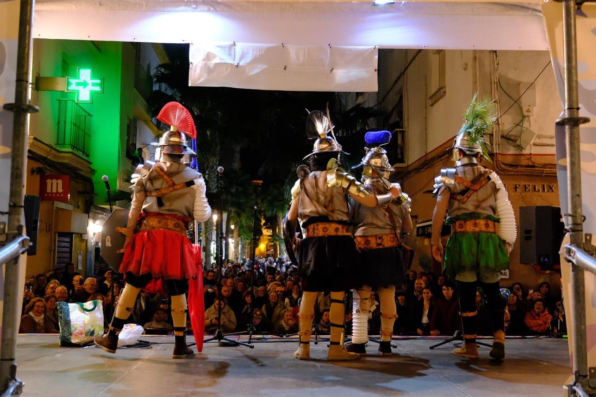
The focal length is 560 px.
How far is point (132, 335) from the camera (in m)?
5.59
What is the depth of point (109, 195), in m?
5.81
